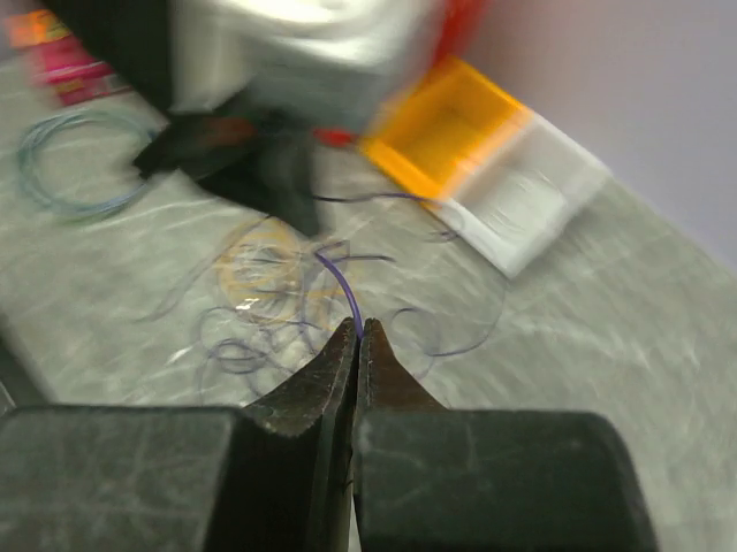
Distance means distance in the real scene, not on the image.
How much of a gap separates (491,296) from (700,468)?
0.951 ft

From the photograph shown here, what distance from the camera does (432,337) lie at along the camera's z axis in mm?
517

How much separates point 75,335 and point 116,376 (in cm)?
6.7

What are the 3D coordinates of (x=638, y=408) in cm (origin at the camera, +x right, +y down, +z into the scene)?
(29.6, 15.3, 50.8)

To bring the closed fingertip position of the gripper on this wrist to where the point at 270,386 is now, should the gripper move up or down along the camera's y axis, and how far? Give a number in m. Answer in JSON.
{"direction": "down", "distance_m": 0.100}

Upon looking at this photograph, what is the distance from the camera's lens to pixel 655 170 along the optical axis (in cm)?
59.9

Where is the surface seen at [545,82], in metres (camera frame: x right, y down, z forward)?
(0.242, -0.275, 0.646)

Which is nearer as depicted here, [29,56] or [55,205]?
[55,205]

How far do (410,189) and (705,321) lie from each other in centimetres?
41.0

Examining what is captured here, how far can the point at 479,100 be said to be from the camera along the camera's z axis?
616 millimetres

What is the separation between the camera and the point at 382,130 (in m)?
0.56

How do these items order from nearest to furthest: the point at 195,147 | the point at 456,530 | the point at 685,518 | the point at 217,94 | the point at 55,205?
the point at 456,530, the point at 217,94, the point at 195,147, the point at 685,518, the point at 55,205

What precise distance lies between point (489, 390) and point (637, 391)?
0.18 meters

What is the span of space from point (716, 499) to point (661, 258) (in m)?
0.29

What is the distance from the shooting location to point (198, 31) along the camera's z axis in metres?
0.15

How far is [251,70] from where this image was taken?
13.5cm

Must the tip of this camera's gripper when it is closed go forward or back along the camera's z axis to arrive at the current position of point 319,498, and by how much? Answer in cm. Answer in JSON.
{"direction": "back", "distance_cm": 9.0}

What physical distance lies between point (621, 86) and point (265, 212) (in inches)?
20.87

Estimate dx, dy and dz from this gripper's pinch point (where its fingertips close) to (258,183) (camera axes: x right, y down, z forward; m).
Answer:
(-0.055, -0.064, 0.080)

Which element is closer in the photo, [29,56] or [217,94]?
[217,94]

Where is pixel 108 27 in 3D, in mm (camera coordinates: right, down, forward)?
(-92, -85, 153)

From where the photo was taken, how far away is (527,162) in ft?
2.06

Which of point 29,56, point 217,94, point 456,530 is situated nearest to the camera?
point 456,530

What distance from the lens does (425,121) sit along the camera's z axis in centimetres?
62.6

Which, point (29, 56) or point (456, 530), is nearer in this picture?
point (456, 530)

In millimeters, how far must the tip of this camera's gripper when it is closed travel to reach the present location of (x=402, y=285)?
393

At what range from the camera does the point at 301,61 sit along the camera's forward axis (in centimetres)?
12.0
